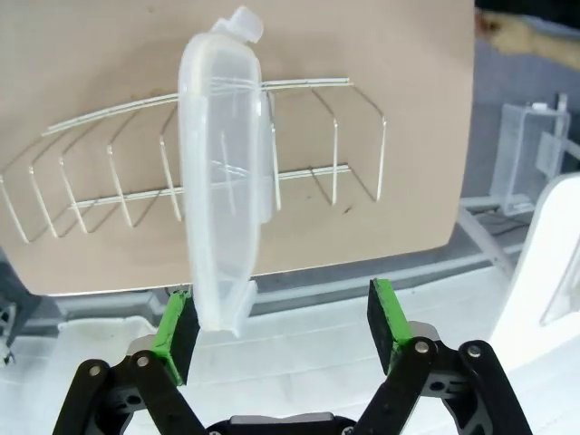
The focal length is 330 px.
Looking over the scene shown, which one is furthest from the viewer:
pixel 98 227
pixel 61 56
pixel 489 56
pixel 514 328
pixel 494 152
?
pixel 494 152

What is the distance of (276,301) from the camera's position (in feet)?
5.645

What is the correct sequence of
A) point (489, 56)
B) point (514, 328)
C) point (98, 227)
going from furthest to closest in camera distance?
point (489, 56) > point (514, 328) > point (98, 227)

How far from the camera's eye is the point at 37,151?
0.275m

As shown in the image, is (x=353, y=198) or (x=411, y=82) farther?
(x=353, y=198)

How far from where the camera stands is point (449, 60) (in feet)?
0.907

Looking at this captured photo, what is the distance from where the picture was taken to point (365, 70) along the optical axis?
10.93 inches

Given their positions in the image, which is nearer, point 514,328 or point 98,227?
point 98,227

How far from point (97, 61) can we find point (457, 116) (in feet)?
1.198

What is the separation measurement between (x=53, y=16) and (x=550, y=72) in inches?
83.23

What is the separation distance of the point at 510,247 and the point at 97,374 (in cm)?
207.0

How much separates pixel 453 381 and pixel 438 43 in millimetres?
302

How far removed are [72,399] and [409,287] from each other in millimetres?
1894

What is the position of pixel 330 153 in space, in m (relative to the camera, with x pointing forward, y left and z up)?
(0.316, -0.036, 0.068)

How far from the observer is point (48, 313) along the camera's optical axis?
1.620 m

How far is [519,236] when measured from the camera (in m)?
1.715

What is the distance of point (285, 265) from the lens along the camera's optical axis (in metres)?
0.383

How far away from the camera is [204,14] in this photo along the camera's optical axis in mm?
239

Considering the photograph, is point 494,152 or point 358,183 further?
point 494,152

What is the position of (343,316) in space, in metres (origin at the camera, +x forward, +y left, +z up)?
(1.751, -0.276, -0.517)

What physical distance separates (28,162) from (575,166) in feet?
7.965

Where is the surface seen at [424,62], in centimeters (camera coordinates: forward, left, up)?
(27.6, -12.7, 15.6)

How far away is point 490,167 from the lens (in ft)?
5.180
